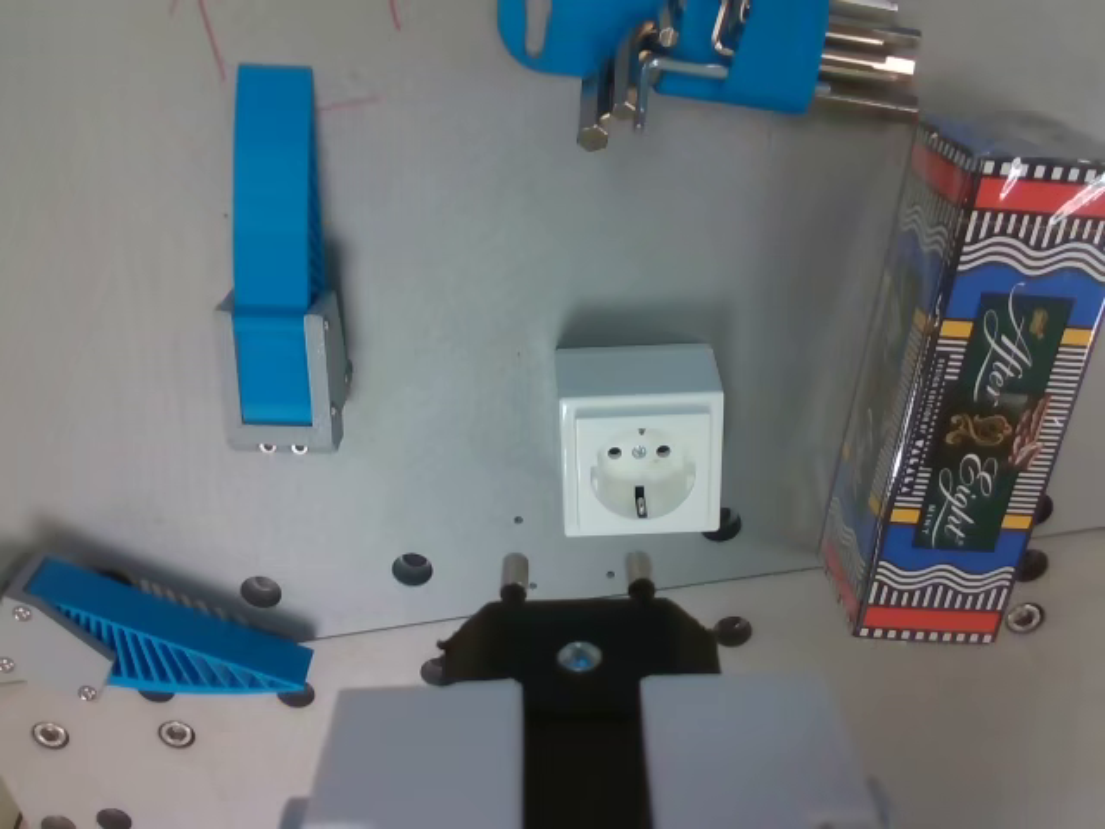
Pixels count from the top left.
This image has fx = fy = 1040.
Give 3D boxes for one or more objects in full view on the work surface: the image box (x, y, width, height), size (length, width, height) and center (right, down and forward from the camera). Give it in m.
- blue plastic gripper finger: [233, 66, 93, 361]; [0.121, 0.029, 0.039]; [-0.099, -0.060, 0.382] m
- white power socket: [556, 345, 167, 192]; [0.063, 0.061, 0.048]; [0.034, 0.008, 0.414] m

